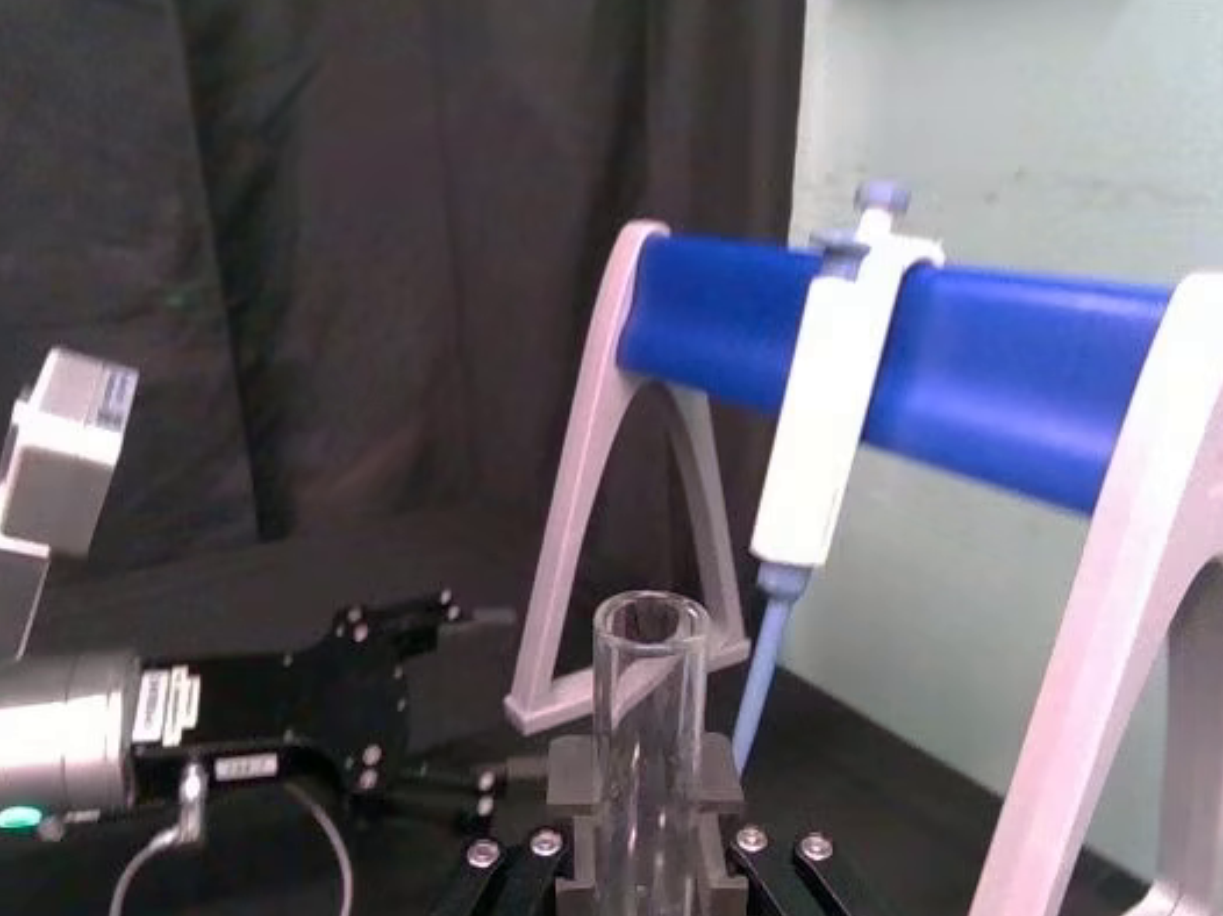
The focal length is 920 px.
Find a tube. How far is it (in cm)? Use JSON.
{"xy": [642, 619], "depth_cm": 14.2}
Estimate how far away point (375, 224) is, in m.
0.741
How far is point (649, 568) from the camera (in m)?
0.958
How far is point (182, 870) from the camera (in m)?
0.415
